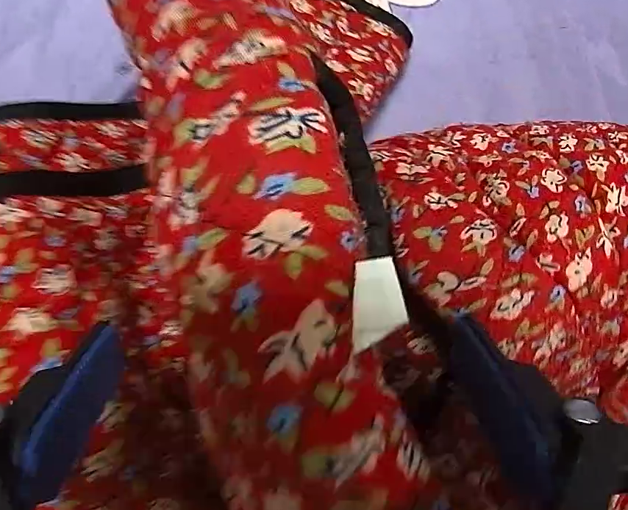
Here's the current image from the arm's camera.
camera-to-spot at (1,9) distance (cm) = 27.8
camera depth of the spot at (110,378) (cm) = 9.8
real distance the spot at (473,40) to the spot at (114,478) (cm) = 30.2
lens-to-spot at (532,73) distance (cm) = 25.8
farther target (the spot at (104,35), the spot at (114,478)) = spot at (104,35)
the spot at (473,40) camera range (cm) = 25.8
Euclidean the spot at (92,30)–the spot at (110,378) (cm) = 28.2
